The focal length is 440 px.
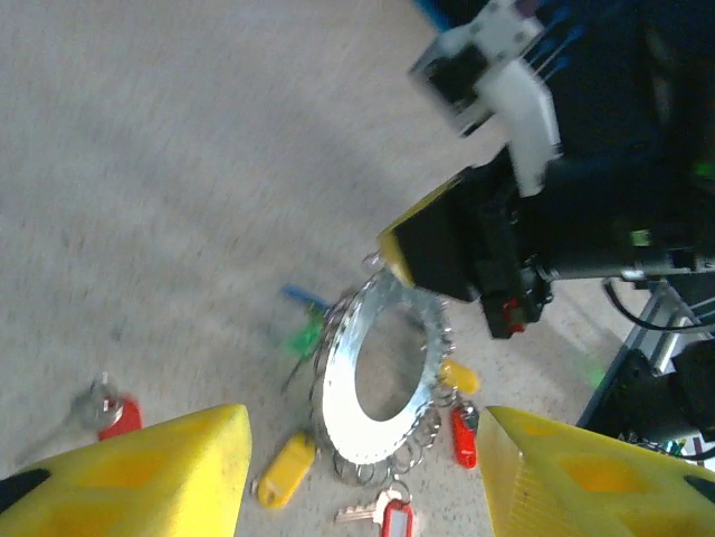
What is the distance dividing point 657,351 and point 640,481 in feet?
2.073

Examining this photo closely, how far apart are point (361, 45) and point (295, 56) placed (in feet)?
0.417

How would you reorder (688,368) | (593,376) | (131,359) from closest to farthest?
(131,359)
(688,368)
(593,376)

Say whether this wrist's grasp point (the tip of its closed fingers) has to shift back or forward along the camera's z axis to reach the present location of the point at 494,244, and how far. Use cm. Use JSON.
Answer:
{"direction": "forward", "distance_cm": 8.5}

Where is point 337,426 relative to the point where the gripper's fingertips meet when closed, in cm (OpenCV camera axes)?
(-1.4, 6.8, 18.6)

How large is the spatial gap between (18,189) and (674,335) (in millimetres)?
769

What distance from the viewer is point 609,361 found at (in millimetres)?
512

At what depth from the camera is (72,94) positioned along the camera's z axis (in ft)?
1.103

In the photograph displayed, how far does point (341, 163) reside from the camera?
0.449 metres

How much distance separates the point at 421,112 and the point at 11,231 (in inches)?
18.30

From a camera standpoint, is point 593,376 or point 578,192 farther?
point 593,376

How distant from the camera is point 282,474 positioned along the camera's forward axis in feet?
0.897

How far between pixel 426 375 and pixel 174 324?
20.0cm

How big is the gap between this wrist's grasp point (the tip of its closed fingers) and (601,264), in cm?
14.0

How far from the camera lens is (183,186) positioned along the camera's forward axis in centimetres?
34.6

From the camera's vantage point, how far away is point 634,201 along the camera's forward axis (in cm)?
16.7

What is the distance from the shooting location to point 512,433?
2.97 inches

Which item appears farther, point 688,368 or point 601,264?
point 688,368

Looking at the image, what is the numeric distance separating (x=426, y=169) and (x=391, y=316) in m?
0.214

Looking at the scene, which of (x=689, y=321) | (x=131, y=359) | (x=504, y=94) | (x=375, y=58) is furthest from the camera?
(x=689, y=321)

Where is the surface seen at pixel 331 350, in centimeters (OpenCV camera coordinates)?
(-1.6, 5.2, 27.3)

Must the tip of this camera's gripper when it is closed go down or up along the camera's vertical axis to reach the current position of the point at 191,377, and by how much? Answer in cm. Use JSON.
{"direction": "down", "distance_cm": 3.7}

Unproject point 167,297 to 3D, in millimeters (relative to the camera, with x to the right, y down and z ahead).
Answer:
(-131, 20, 297)

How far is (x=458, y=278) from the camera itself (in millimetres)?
224

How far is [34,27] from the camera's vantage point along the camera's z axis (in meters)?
0.348

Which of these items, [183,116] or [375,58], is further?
[375,58]

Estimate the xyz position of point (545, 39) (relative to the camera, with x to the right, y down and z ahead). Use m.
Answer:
(0.298, -0.361, 0.681)
